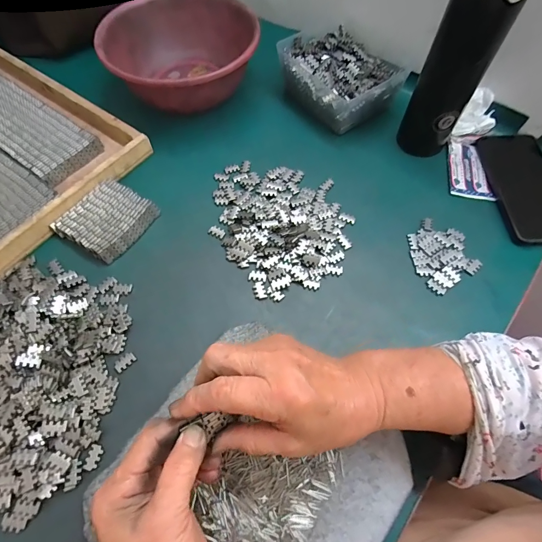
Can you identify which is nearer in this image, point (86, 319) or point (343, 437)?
point (343, 437)

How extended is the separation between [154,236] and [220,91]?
0.22 metres

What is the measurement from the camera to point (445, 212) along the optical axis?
42.8 cm

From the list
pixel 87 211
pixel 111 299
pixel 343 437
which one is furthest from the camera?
pixel 87 211

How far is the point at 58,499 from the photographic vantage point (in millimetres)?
292

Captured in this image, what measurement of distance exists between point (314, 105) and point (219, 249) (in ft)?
0.84

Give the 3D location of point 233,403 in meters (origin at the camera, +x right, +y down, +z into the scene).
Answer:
(-0.023, 0.082, 0.218)

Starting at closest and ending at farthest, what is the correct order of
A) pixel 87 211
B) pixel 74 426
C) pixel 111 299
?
pixel 74 426 → pixel 111 299 → pixel 87 211

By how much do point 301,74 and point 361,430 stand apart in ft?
1.50

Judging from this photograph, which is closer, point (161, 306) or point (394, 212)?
point (161, 306)

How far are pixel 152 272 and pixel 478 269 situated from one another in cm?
36.5

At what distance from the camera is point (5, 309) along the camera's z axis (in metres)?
0.35

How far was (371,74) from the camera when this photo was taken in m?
0.50

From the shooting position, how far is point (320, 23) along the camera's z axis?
0.56 meters

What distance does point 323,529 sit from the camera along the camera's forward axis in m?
0.28

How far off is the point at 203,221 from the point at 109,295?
135 mm

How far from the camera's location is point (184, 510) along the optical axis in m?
0.21

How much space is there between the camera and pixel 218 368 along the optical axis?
23.4 cm

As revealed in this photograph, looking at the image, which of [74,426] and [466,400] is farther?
[74,426]

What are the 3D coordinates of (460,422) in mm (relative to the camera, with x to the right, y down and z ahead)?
(133, 107, 246)

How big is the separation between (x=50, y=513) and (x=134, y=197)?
1.043 feet

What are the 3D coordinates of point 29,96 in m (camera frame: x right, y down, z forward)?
(-0.340, -0.246, 0.494)

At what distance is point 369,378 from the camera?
0.26m
